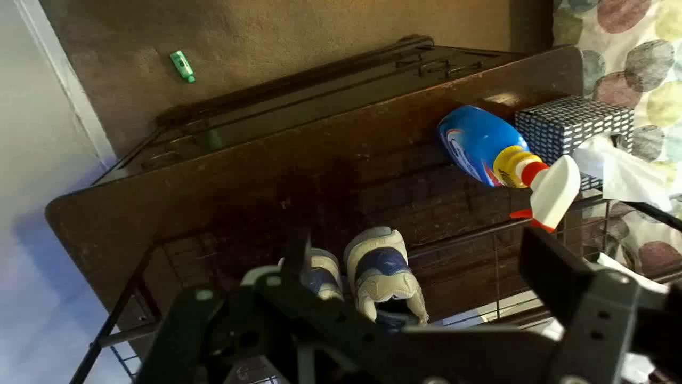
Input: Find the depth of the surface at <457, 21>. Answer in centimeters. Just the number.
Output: 122
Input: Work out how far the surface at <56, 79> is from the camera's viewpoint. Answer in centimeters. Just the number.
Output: 107
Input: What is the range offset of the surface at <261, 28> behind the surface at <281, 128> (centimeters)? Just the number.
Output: 53
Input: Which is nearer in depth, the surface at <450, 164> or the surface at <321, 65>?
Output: surface at <450, 164>
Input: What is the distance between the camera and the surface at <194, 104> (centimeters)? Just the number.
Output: 120
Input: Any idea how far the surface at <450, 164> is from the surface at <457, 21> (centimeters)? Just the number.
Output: 76
